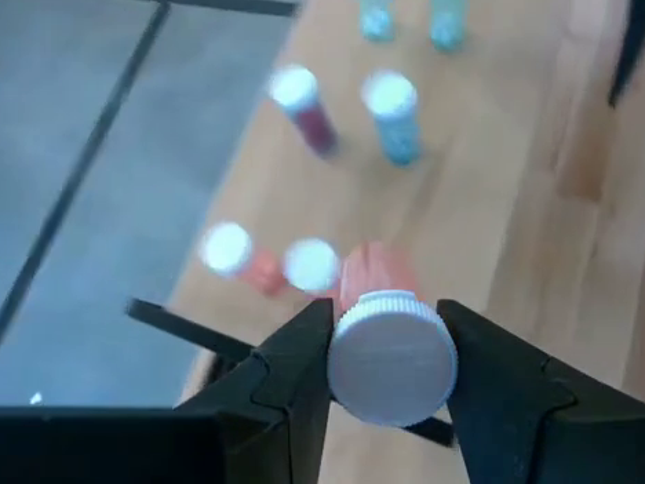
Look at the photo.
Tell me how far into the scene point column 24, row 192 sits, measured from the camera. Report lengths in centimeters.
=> It's 175.4 cm away.
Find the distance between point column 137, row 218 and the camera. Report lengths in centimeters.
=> It's 156.5 cm away.
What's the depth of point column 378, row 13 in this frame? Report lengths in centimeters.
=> Maybe 30.6 cm.
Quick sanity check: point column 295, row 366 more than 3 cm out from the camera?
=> Yes.
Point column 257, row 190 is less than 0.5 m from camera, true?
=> Yes.
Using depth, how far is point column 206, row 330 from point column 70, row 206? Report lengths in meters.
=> Straight line: 1.653 m.
